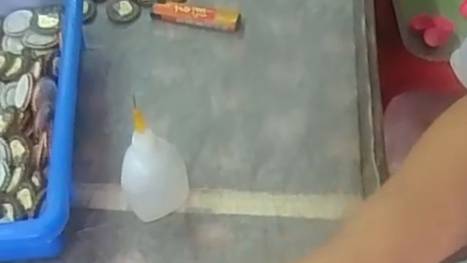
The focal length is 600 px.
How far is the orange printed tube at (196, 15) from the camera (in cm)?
53.4
